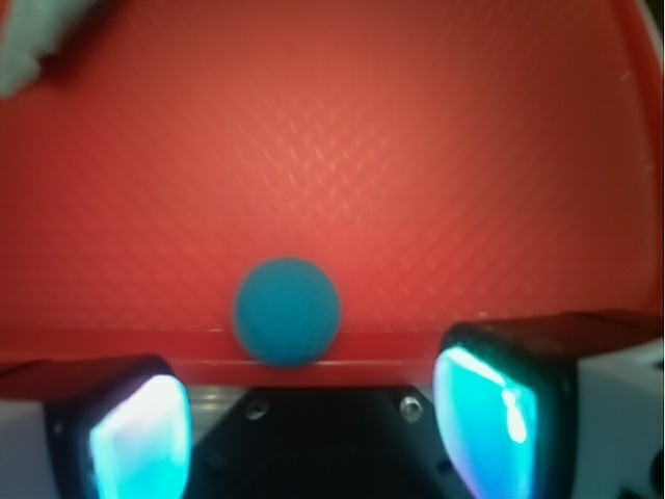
| real distance the surface at <499, 111> to the surface at <201, 92> | 0.136 meters. |
| estimated depth of the surface at <552, 221> | 0.151 meters. |
| camera-to-surface at <155, 69> distance | 0.151 meters. |
| sensor-to-surface at <60, 137> distance | 0.149 meters. |
| Euclidean the surface at <479, 50>–the surface at <155, 69> | 0.150 meters. |
| the surface at <499, 111> depth (from camera) | 0.152 meters. |
